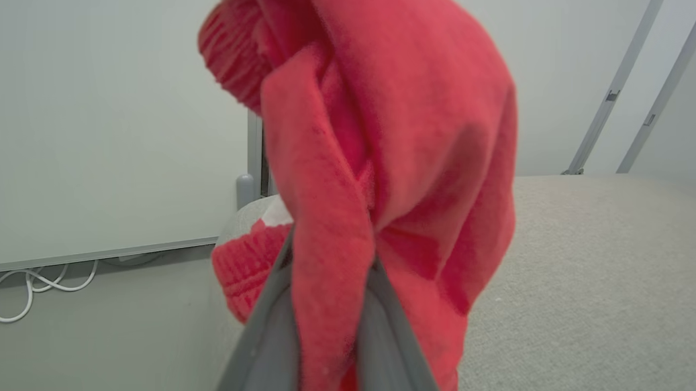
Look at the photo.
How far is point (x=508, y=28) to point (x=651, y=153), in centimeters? about 69.0 cm
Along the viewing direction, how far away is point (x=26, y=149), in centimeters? about 52.9 cm
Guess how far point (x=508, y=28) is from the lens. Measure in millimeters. about 803 mm
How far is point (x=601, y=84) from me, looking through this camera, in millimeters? about 1053 mm
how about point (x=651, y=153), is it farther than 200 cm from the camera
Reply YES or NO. NO
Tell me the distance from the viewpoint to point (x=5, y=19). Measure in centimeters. about 43.9 cm
